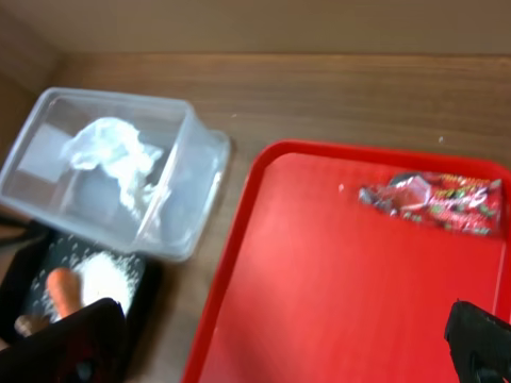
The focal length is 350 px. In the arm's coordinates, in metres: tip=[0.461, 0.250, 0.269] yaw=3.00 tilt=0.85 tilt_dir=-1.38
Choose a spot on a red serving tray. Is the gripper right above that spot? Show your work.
Red serving tray: at (341, 282)
Going straight down, the gripper lands at: (385, 320)
Error right in the image: about -0.042 m
Error up in the image: about 0.038 m
Image right, in the arm's axes = (cos(yaw), sin(yaw)) = (cos(3.00), sin(3.00)) = (-0.990, 0.141)
Image up, in the arm's axes = (-sin(yaw), cos(yaw)) = (-0.141, -0.990)
Move = error right * image right + error up * image up = -0.042 * (-0.990, 0.141) + 0.038 * (-0.141, -0.990) = (0.036, -0.044) m
Target = tip + move = (0.461, 0.250) + (0.036, -0.044) = (0.497, 0.206) m
Distance to move = sqrt(0.036^2 + (-0.044)^2) = 0.057 m
Lined up (within 0.02 m)? 0.057 >= 0.02, so no
